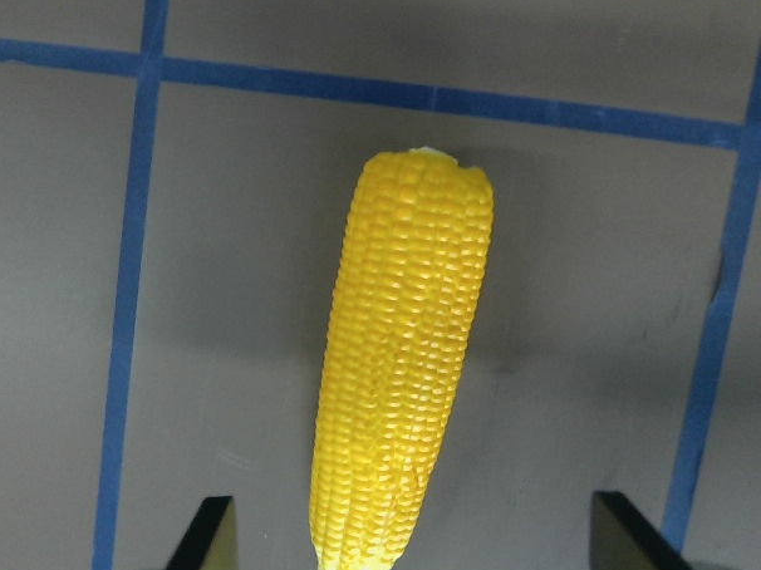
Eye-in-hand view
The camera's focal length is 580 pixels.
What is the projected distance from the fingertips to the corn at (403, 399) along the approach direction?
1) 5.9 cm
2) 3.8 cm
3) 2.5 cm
2)

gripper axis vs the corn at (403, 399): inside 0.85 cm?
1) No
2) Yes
1)

